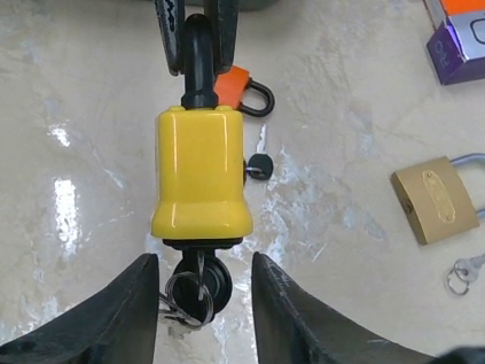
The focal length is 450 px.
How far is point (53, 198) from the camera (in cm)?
38.6
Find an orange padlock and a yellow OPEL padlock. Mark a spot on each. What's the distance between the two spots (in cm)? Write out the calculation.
Orange padlock: pixel (231, 86), depth: about 39.3 cm
Yellow OPEL padlock: pixel (430, 190), depth: about 37.9 cm
Gap across the image: about 19.1 cm
Depth gap = 39.3 - 37.9 = 1.4 cm
Straight-line distance = sqrt(gap across the image^2 + depth gap^2) = sqrt(19.1^2 + 1.4^2) = 19.2 cm
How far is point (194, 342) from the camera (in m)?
0.360
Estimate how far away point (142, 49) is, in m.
0.422
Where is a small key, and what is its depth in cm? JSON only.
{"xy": [468, 268], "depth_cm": 37.8}
